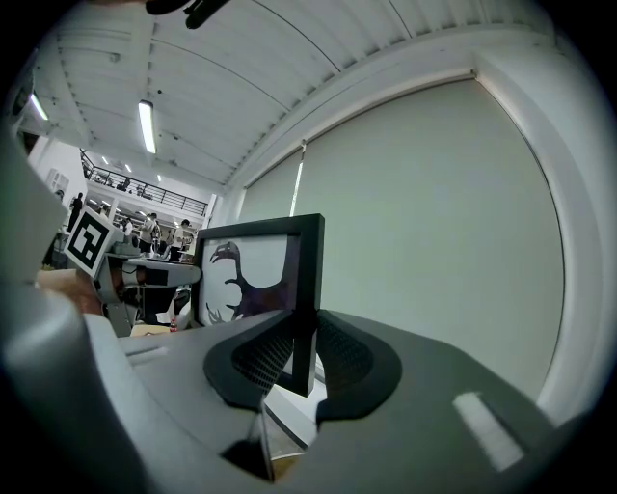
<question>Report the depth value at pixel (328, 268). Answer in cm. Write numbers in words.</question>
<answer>Ninety-three centimetres</answer>
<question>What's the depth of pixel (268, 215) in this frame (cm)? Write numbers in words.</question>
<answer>One hundred seventy centimetres</answer>
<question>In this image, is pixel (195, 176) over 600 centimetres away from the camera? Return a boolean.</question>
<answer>False</answer>
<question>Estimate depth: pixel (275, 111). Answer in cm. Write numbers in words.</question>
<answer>One hundred forty-three centimetres</answer>
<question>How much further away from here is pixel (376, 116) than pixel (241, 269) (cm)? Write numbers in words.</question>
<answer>Seventy-four centimetres</answer>
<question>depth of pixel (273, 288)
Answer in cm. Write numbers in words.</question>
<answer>Twelve centimetres</answer>
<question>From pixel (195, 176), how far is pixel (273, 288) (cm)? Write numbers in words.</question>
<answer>Four hundred two centimetres</answer>
